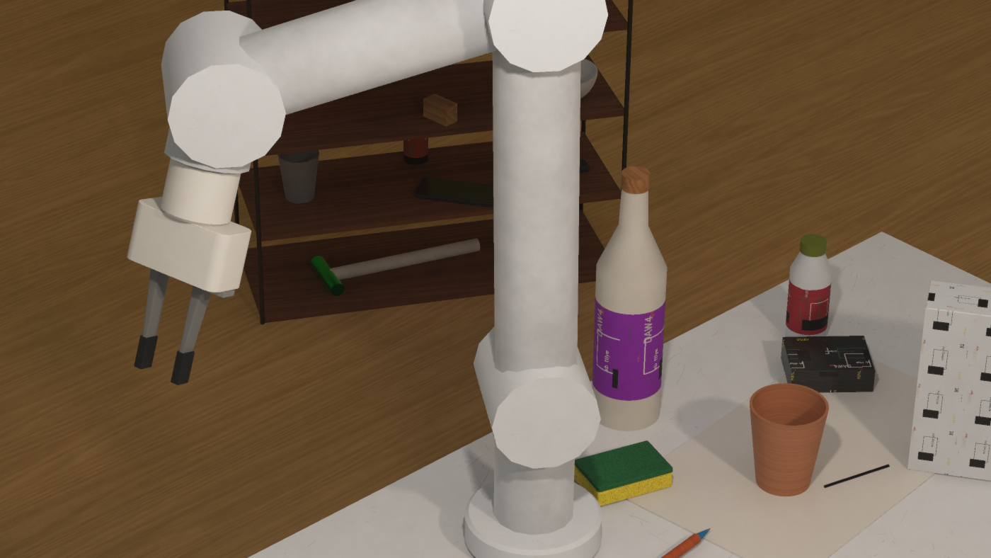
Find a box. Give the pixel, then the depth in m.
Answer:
(828, 363), 2.857 m

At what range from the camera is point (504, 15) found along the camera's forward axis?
2.25m

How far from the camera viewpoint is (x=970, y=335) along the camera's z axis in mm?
2632

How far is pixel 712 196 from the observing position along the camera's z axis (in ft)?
16.62

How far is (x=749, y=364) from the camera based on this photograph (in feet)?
9.56

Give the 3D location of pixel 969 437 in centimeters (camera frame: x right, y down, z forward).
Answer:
(50.1, 16.8, 269.4)

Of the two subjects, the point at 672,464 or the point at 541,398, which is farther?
the point at 672,464

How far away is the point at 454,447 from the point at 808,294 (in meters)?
1.48

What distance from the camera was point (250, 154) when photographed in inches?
92.60

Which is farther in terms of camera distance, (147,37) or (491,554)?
(147,37)

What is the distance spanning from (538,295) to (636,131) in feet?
9.54

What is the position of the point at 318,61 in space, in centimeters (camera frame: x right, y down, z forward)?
(-16.1, -19.7, 231.5)

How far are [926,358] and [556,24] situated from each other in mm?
639

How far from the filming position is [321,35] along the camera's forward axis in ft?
7.59

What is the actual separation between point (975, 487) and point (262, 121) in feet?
2.93

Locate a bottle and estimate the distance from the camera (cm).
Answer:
(809,289), 290.9 cm

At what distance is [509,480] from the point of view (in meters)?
2.55

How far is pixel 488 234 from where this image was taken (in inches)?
193.27

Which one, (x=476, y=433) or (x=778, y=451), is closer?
(x=778, y=451)
